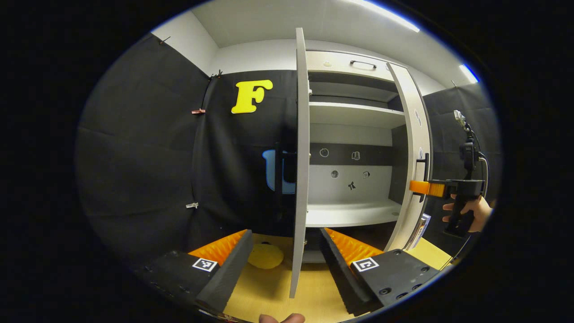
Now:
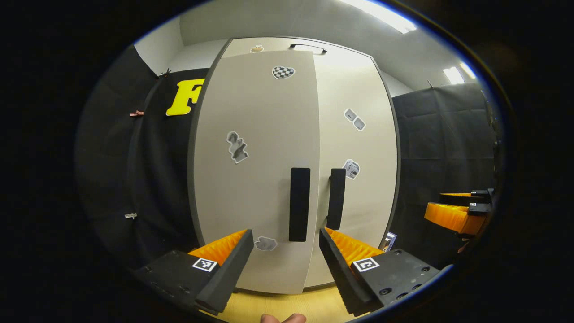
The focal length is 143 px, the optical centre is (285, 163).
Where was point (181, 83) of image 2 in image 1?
[240, 84]
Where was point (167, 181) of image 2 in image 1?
[236, 171]
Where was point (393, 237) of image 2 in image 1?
[428, 217]
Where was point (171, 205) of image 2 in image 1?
[238, 193]
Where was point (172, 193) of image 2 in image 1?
[241, 182]
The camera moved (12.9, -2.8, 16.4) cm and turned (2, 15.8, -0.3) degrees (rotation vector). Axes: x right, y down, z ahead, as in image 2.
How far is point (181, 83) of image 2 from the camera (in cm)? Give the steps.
In image 1: (240, 84)
Lens distortion: too large to triangulate
Estimated depth: about 62.9 cm
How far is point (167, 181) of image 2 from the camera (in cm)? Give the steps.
In image 1: (236, 171)
Lens distortion: too large to triangulate
Estimated depth: about 62.2 cm
